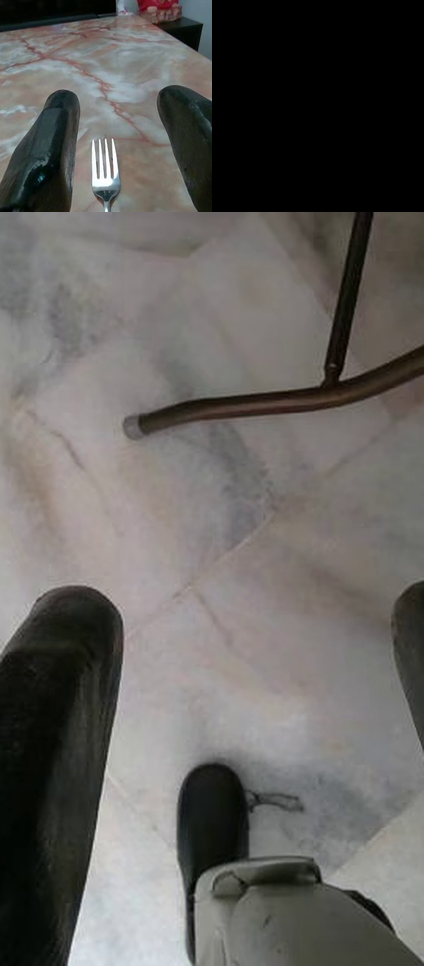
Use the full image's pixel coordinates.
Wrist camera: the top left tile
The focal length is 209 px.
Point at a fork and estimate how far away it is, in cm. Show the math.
Location: (105, 179)
Edges: (92, 183), (120, 182)
Size in the image = sqrt((120 - 92)**2 + (183 - 182)**2) = 28 px
Actual size ~ 2.3 cm
Distance from the camera = focal length * actual size / size in the image = 209 * 2.3 / 28 = 17.2 cm
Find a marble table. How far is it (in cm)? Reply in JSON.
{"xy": [31, 83], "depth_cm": 35.8}
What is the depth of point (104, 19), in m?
0.730
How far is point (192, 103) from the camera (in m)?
0.074
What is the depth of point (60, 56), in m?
0.454
